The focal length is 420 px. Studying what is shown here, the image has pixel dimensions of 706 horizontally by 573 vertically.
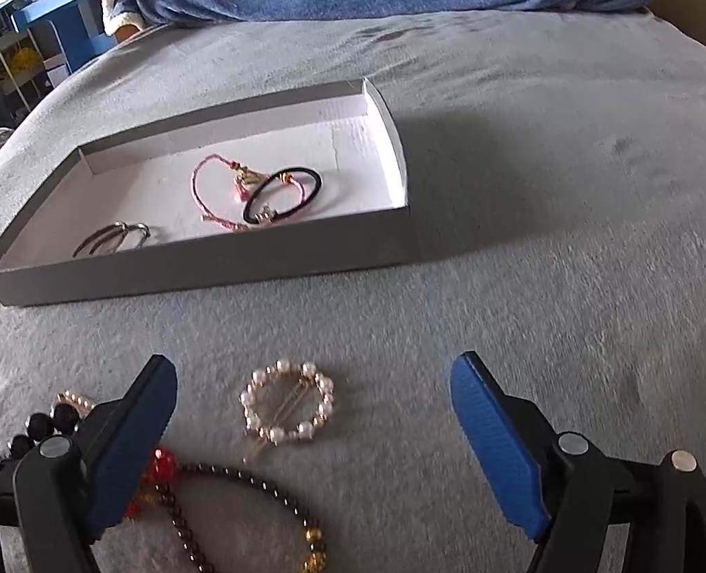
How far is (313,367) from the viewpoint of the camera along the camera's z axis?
0.180 m

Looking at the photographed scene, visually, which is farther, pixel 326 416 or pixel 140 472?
pixel 326 416

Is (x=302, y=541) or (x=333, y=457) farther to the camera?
(x=333, y=457)

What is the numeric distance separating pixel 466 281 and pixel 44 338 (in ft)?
0.826

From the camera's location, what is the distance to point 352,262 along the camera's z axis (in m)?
0.218

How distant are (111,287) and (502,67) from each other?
460 mm

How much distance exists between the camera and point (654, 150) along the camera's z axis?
27.5 cm

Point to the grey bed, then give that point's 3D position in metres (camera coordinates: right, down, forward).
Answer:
(623, 229), at (0.168, -0.031, 0.220)

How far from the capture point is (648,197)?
0.237 metres

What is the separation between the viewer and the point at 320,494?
14.4 cm

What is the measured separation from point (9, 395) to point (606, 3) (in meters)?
1.108

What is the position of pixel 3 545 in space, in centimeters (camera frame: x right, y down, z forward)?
(-15.8, 12.9, 11.8)

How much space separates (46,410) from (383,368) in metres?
0.177

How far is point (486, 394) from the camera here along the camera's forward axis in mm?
97

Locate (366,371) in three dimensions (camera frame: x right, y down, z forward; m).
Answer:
(0.006, 0.037, 0.182)

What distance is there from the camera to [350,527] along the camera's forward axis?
0.439 feet

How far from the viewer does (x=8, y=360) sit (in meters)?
0.201

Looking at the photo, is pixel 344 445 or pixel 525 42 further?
pixel 525 42
